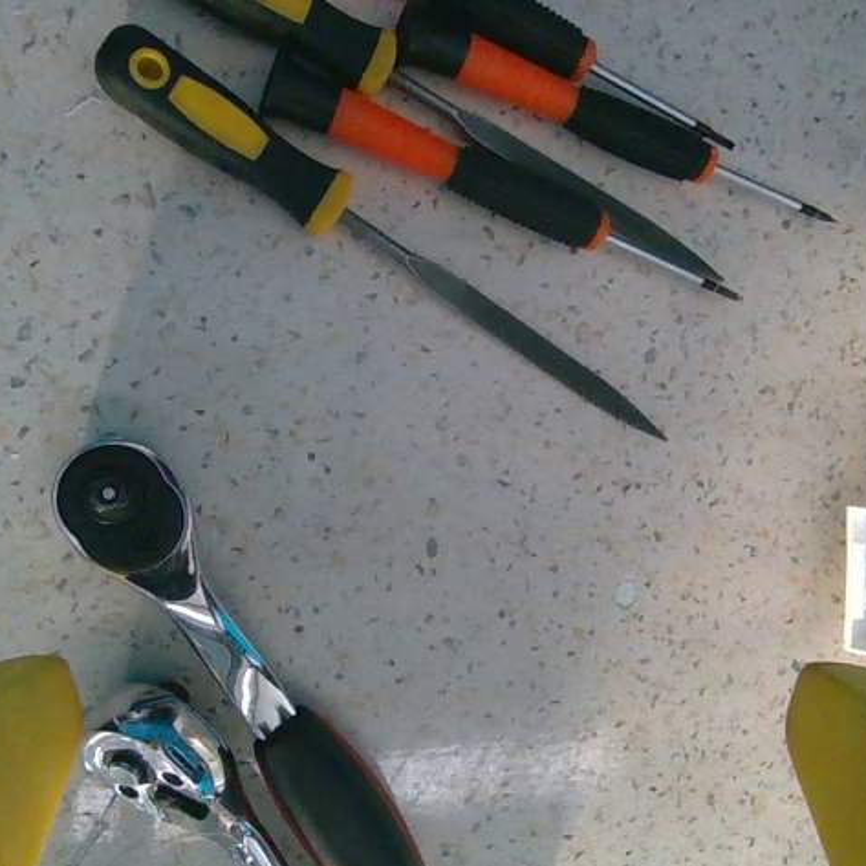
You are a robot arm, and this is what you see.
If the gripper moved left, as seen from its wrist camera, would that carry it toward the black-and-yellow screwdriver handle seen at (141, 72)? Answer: yes
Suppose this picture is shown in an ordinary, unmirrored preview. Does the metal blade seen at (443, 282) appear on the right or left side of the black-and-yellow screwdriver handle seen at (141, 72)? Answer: right
